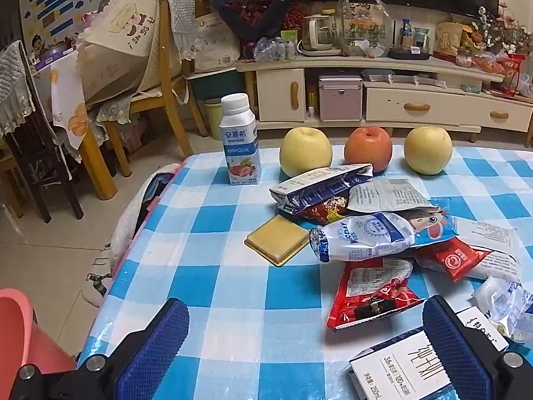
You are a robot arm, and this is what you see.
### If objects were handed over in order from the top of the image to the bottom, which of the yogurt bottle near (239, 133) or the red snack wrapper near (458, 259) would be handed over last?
the red snack wrapper

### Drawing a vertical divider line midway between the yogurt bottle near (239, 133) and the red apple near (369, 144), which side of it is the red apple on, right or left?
right

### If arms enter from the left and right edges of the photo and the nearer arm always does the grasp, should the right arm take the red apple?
yes

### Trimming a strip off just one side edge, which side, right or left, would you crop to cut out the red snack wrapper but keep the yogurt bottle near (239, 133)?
right

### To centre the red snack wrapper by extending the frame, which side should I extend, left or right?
right

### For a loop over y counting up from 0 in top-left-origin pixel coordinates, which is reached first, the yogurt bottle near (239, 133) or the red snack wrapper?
the yogurt bottle

